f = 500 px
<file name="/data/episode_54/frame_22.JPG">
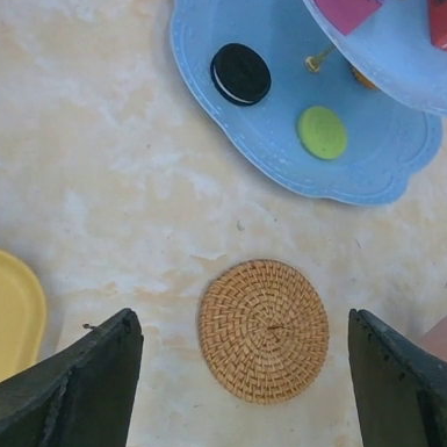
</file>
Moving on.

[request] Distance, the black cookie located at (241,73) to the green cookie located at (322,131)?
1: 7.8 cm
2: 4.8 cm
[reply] 1: 7.8 cm
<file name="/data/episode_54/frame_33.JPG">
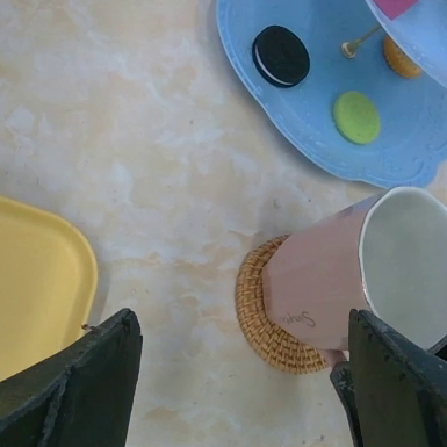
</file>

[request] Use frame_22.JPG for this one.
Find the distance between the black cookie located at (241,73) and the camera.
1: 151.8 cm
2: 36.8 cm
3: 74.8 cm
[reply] 2: 36.8 cm
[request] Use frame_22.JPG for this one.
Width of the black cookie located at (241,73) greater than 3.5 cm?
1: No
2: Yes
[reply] 2: Yes
